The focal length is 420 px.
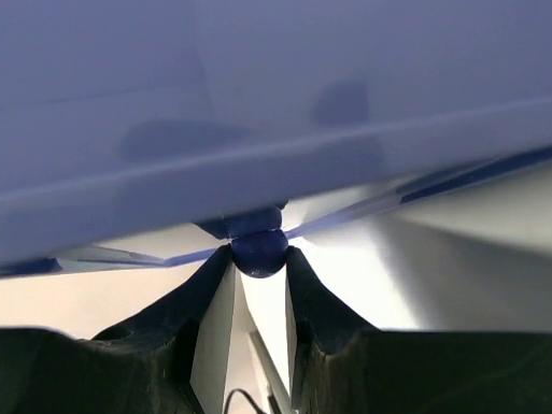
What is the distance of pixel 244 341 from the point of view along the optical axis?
83.7 centimetres

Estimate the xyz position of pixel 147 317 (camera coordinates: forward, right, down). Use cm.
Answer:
(8.5, -2.6, 2.2)

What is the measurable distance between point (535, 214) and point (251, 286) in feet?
1.860

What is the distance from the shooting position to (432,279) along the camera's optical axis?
0.122 metres

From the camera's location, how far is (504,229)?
0.293 feet

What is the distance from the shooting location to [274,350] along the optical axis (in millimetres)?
534

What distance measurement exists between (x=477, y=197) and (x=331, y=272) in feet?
0.425

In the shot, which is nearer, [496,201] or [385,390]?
[385,390]

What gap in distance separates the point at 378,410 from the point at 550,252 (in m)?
0.061

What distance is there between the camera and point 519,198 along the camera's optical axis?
8.3cm

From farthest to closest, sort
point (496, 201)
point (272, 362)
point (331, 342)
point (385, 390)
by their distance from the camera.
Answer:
point (272, 362)
point (496, 201)
point (331, 342)
point (385, 390)

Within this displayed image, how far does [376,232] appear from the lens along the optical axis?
6.09 inches

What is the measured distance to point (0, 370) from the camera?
0.034 metres

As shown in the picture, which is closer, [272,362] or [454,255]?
[454,255]

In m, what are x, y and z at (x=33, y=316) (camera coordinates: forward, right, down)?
(0.729, -0.420, 0.190)

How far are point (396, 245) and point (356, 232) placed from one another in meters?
0.033

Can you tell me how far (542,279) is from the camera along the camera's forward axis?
0.082 m

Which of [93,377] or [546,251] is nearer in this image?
[93,377]

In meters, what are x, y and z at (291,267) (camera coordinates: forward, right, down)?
(0.122, 0.004, 0.017)

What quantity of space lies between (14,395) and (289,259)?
0.098 meters

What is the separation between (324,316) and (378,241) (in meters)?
0.075

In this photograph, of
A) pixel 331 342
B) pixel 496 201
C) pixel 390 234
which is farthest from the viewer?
pixel 390 234

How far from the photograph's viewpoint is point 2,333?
0.116 ft
